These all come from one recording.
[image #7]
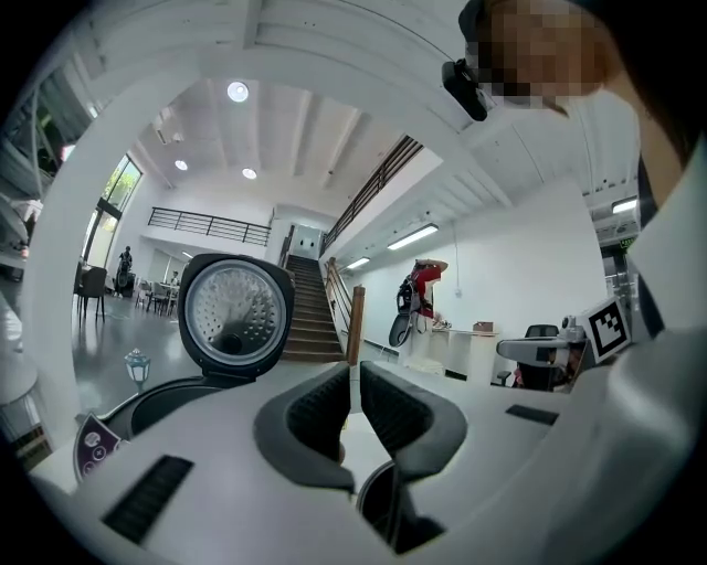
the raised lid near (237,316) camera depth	0.32 m
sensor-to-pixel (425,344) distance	1.85 m
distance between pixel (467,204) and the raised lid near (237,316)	2.97 m
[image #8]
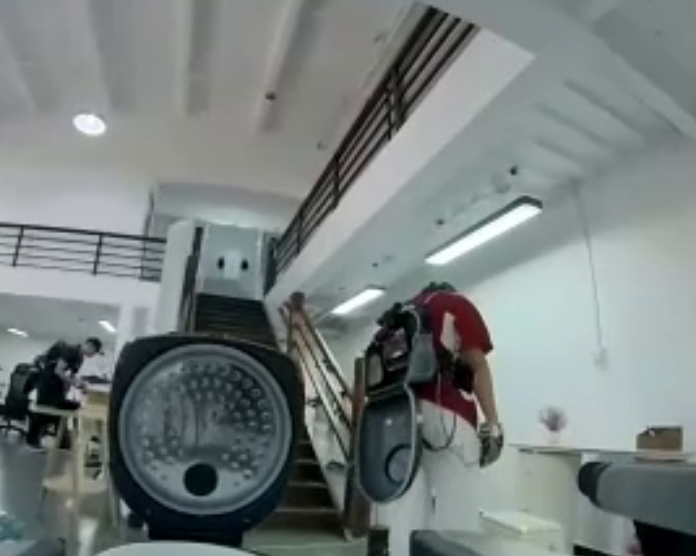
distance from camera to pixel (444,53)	2.59 m
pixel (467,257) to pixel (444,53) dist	1.89 m
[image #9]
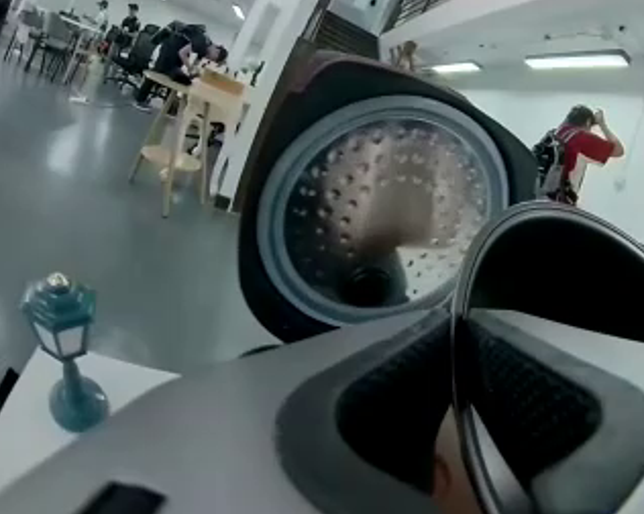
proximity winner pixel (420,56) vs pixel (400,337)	pixel (400,337)
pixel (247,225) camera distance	0.25 m
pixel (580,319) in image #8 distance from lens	2.70 m
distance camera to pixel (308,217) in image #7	6.19 m
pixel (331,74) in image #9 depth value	0.19 m
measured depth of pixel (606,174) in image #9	1.81 m
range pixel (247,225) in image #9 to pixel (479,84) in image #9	4.55 m
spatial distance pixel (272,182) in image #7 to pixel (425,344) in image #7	6.80 m
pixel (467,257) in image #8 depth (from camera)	3.91 m
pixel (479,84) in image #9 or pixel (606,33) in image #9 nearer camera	pixel (606,33) in image #9
